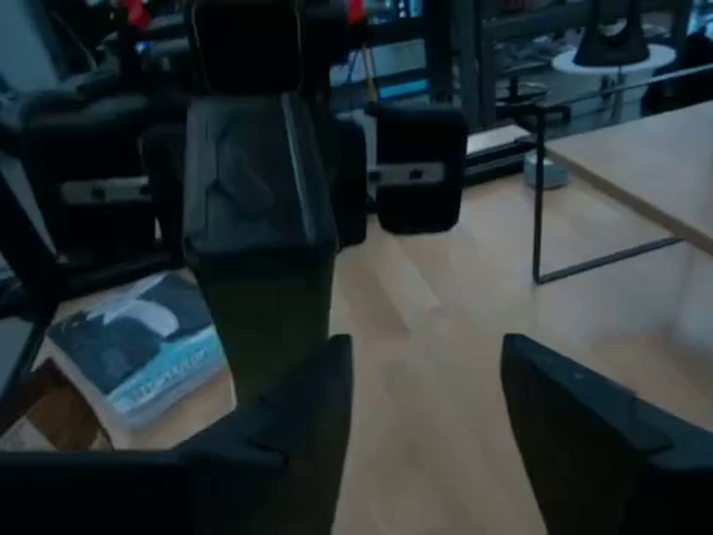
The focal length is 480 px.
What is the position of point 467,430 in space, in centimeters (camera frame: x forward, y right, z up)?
(35.7, 8.3, -12.2)

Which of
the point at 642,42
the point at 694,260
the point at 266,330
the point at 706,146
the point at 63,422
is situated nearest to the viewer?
the point at 266,330

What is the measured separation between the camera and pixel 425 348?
1.435ft

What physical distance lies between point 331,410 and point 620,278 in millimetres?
471

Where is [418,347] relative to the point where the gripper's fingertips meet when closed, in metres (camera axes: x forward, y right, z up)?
(0.333, 0.041, -0.054)

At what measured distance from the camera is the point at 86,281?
0.627 m

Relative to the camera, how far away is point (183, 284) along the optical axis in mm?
594

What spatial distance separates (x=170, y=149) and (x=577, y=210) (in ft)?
1.743

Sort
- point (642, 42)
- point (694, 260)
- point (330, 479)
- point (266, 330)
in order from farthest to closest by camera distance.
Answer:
point (642, 42) > point (694, 260) > point (266, 330) > point (330, 479)

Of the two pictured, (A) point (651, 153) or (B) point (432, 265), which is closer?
(A) point (651, 153)

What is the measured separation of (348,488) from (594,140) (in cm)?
33.8

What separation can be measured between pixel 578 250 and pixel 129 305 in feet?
1.694

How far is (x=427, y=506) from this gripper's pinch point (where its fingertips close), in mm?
250

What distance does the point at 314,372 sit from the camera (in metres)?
0.083

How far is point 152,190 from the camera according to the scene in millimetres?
200

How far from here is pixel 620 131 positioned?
0.401m

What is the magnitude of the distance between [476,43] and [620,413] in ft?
8.734

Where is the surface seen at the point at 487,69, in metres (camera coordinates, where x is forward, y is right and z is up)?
(2.471, 0.687, 1.033)

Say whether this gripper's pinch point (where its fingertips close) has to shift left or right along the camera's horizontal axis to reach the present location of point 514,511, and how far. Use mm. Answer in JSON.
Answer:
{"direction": "right", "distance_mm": 84}

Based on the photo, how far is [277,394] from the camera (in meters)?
0.075

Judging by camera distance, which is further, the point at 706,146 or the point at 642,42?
the point at 642,42

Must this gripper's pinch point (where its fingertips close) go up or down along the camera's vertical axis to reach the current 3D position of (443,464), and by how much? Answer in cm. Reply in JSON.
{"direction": "down", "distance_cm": 12.1}

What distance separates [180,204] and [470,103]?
8.671 feet

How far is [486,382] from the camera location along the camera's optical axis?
1.283 ft

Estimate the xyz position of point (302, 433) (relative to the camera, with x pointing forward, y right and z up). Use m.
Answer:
(0.064, -0.007, -0.022)

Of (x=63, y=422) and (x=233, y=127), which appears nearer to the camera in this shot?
(x=233, y=127)

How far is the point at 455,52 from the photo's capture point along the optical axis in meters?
2.561
